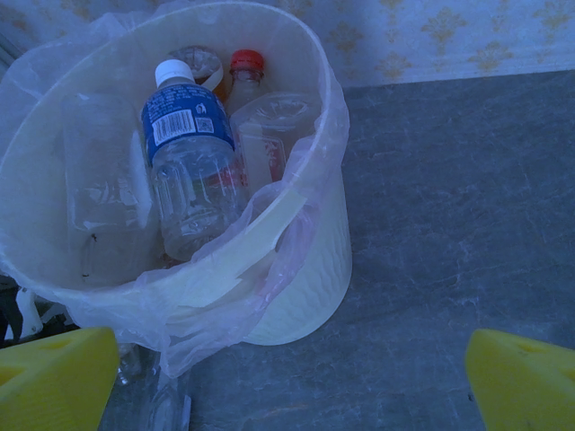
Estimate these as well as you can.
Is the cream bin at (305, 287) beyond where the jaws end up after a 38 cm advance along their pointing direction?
No.

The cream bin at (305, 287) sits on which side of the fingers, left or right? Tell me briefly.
Confirmed: right.

